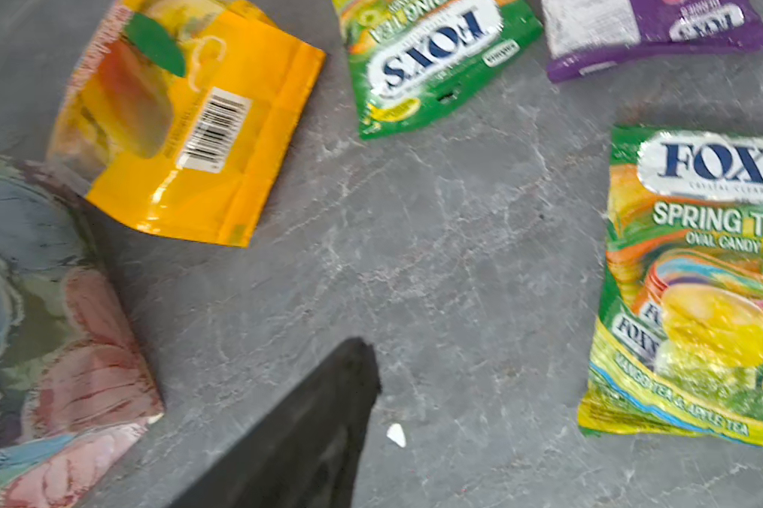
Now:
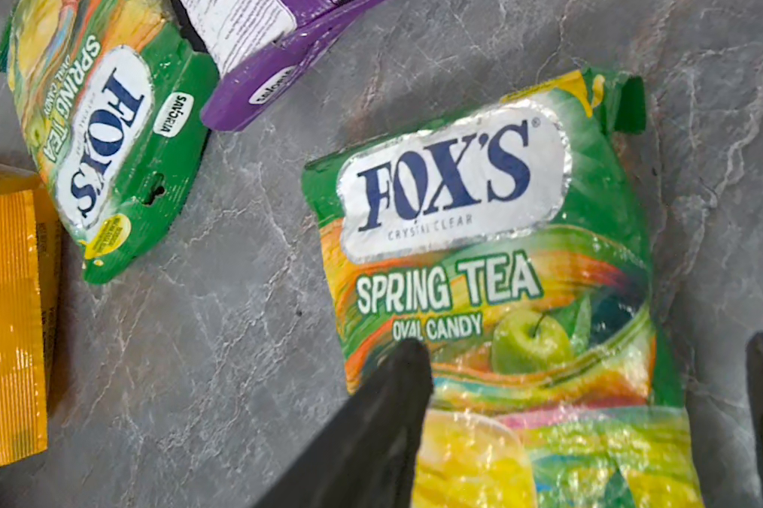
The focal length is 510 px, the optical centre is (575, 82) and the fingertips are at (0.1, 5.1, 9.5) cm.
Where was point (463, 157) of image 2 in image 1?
[759, 158]
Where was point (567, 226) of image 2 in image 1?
out of view
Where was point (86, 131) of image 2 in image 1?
[427, 35]
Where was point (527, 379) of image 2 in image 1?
out of view
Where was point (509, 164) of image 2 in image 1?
out of view
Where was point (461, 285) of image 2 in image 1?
[750, 223]
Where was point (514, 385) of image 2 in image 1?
out of view
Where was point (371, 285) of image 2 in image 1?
[667, 208]
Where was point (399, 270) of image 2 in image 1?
[694, 205]
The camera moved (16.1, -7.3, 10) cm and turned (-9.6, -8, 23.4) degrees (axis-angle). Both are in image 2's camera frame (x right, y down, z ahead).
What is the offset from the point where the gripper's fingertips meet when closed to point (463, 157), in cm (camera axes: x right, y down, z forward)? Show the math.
Same point in image 1: (759, 158)
Lens distortion: small
With the camera's turn undone = (759, 158) rotated by (9.6, 8, -23.4) degrees = (842, -23)
Parallax in x = 842 - 463 = 379 px
Pixels from centre = 842 - 575 = 267 px
Depth = (focal length · move right - pixels from centre · move ahead) / parallax = (510 · 16.1 - 267 · 10) / 379 = (8211 - 2670) / 379 = 5541 / 379 = 14.6 cm
Right of the camera = (x - centre x) · depth / focal length = (463 - 575) · 14.6 / 510 = -3.2 cm
Down from the camera = (y - centre y) · depth / focal length = (157 - 82) · 14.6 / 510 = 2.1 cm
From the fingertips = (right, down, depth) - fingertips = (-3.2, 2.1, 14.6) - (0.1, 5.1, 9.5) = (-3.3, -3.0, 5.1) cm
If I closed now, would that point be between the fingertips? no
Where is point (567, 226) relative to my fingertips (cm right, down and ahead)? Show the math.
Same point in image 1: out of view, so can't triangulate
Depth ≈ 13.5 cm
Right of the camera ≈ -0.2 cm
Down from the camera ≈ 3.6 cm
From the fingertips = (right, down, depth) - fingertips = (-0.2, 3.6, 13.5) - (0.1, 5.1, 9.5) = (-0.3, -1.5, 4.0) cm
If I closed now, would that point be between the fingertips? no
